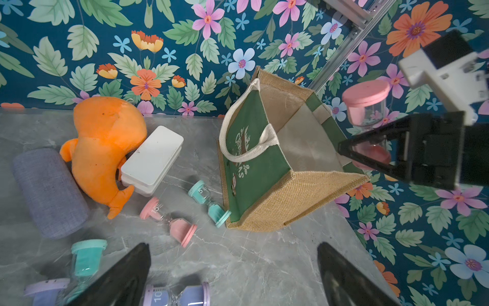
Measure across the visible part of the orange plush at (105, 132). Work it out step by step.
True size ≈ 18.0 cm
Opposite edges: (90, 197), (114, 97)
Size in the image = √((114 - 90)² + (197 - 97)²) = 103 px
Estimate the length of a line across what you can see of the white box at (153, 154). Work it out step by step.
True size ≈ 13.6 cm
Opposite edges: (134, 185), (170, 130)
Size in the image = √((170 - 134)² + (185 - 130)²) = 66 px
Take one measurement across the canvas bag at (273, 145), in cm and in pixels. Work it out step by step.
True size ≈ 30.8 cm
Opposite edges: (220, 174), (331, 114)
Size in the image = √((331 - 220)² + (174 - 114)²) = 126 px
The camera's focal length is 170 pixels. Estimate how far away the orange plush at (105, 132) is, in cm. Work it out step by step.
Distance = focal length · true size / size in the image = 170 · 18.0 / 103 = 29.7 cm
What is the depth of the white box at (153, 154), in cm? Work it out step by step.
Distance = focal length · true size / size in the image = 170 · 13.6 / 66 = 35.0 cm
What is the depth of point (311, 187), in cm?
29.7
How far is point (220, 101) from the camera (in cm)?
56.4
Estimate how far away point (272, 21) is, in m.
0.424
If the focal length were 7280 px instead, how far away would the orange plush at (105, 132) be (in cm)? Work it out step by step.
Distance = focal length · true size / size in the image = 7280 · 18.0 / 103 = 1272.2 cm
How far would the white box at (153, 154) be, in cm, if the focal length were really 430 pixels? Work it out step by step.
Distance = focal length · true size / size in the image = 430 · 13.6 / 66 = 88.6 cm
